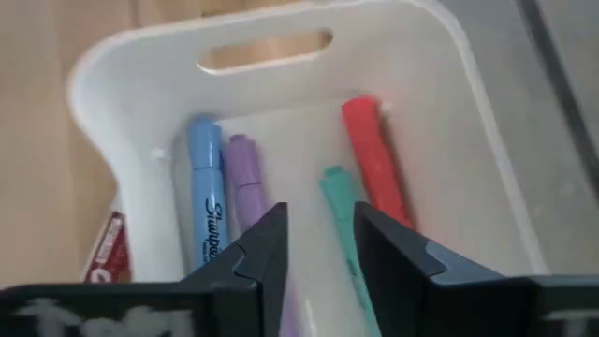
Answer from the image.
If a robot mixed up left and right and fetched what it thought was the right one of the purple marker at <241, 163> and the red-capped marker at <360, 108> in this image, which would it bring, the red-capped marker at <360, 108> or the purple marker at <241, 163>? the purple marker
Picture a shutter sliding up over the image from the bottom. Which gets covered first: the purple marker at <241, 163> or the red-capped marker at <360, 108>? the purple marker
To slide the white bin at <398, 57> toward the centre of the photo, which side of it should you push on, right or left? right
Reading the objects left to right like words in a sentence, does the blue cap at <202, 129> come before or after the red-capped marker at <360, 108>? before
